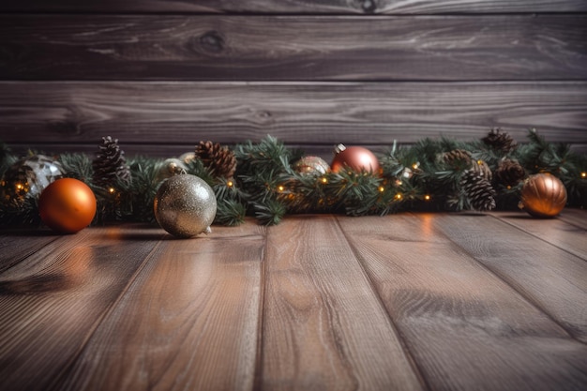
Question: Estimate the distance between the camera and the pine cone seen at <110, 164>.
Answer: Around 123 cm.

Question: What's the depth of the white speckled ornament seen at <185, 205> in this frame?
Answer: Around 105 cm.

Question: Find the depth of the orange bauble seen at <67, 205>.
Answer: Around 109 cm.

